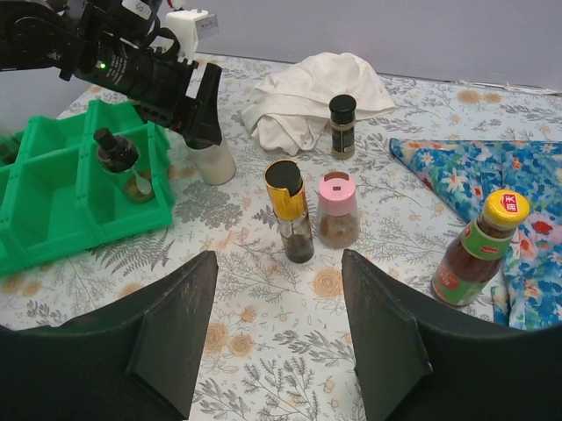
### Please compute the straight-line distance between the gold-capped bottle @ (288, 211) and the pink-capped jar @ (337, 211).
7.6 cm

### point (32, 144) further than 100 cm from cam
no

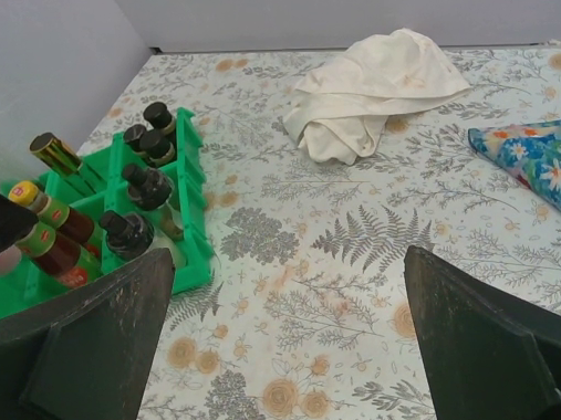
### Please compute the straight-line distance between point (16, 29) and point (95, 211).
42.0 cm

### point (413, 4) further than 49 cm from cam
yes

